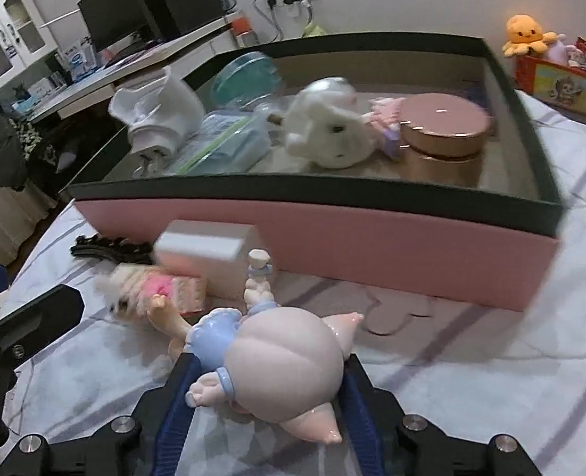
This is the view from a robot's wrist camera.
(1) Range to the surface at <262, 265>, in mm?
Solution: Approximately 123 millimeters.
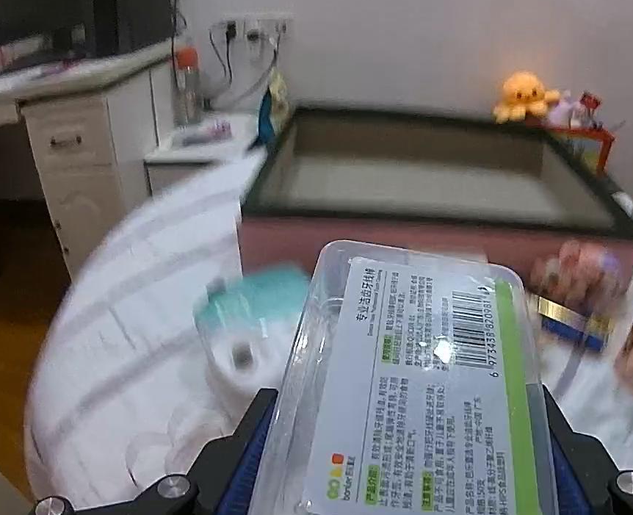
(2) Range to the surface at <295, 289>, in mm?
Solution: Approximately 250 millimeters.
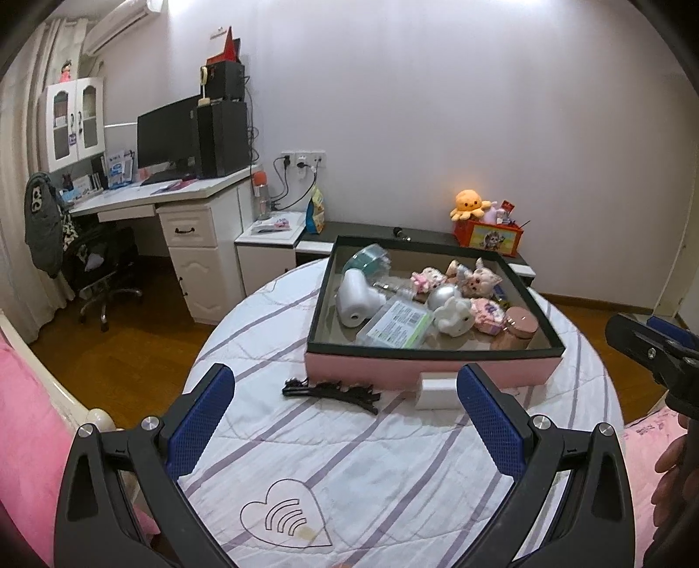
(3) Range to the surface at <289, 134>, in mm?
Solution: Approximately 1242 millimeters.
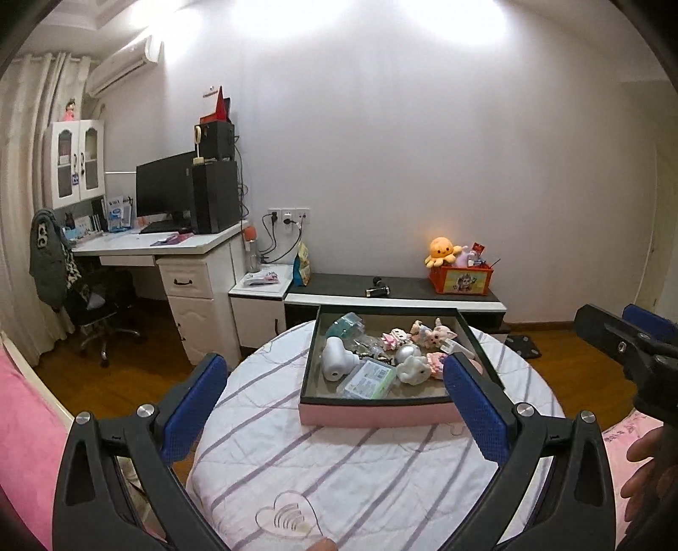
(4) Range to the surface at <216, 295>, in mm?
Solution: Approximately 1167 millimeters.
